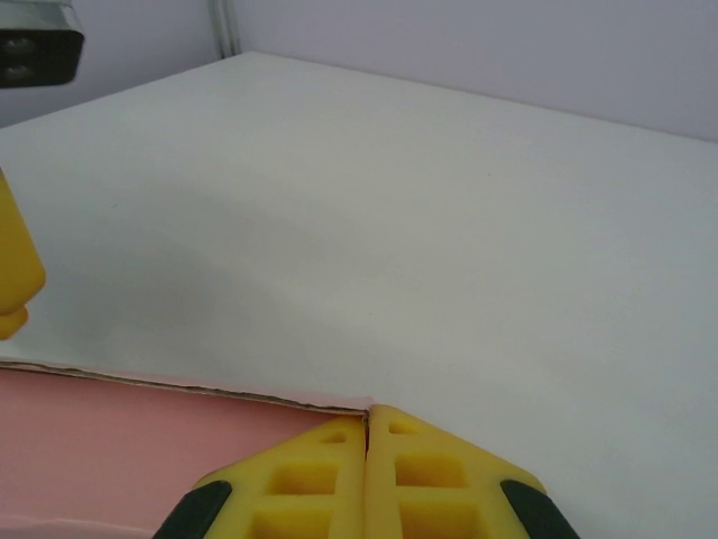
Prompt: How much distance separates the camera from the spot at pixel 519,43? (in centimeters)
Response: 55.7cm

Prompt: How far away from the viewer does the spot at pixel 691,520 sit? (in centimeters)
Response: 19.4cm

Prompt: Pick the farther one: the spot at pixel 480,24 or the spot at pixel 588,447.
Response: the spot at pixel 480,24

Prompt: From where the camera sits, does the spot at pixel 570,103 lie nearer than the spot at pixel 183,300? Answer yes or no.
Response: no

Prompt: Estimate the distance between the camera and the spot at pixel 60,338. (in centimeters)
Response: 27.7cm

